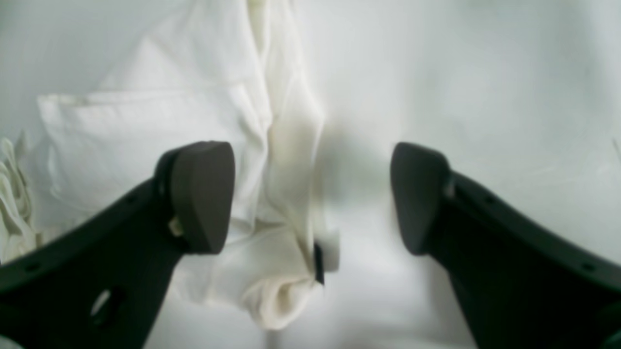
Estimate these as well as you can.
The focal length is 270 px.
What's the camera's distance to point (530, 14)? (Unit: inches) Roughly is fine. About 4 in from the camera.
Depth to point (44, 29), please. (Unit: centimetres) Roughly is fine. Somewhere near 23 cm.
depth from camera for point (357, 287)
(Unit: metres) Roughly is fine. Depth: 0.13 m.
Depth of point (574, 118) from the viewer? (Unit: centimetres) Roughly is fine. Approximately 9 cm.
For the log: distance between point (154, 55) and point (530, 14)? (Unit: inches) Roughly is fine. 8 in or so.
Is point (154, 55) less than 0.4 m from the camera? Yes.
